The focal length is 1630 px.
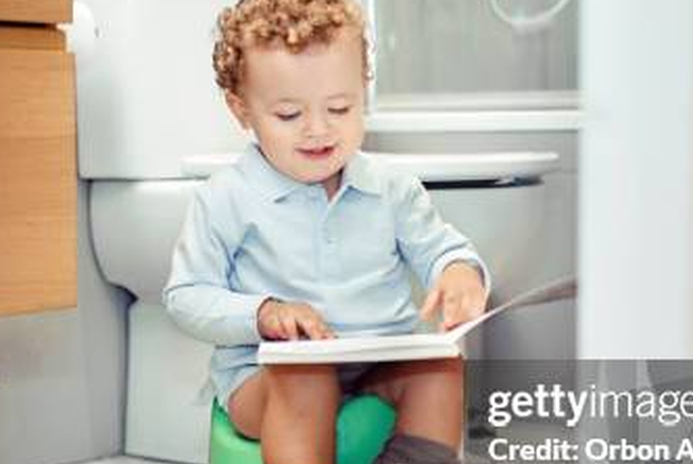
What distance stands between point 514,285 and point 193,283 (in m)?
0.57

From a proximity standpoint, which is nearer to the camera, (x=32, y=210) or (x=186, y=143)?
(x=32, y=210)

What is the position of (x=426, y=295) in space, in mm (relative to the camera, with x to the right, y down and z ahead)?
(88, 69, 1772)

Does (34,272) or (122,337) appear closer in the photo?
(34,272)

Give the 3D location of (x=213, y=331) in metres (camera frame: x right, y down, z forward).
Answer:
(-0.13, 0.10, 1.64)

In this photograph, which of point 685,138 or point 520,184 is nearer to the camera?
point 685,138

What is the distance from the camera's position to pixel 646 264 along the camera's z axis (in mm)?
952

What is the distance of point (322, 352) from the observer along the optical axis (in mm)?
1504

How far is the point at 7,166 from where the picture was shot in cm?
165

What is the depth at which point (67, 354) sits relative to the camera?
7.33 ft

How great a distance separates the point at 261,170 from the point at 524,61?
4.19 ft

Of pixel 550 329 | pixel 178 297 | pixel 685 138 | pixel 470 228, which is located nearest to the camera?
pixel 685 138

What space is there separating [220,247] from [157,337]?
23.6 inches

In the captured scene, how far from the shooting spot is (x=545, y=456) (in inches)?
88.9

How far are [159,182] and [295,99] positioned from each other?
54 centimetres

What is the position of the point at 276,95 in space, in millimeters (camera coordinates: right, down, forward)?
(-72, -140, 1675)

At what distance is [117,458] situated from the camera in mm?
2283

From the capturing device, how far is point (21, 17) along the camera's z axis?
1.65 m

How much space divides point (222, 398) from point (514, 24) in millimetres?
1390

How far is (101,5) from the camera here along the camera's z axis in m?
2.16

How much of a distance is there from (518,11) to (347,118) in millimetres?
1299

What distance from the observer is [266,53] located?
167 cm

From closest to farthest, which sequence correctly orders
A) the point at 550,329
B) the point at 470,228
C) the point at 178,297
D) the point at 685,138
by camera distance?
the point at 685,138 → the point at 178,297 → the point at 470,228 → the point at 550,329
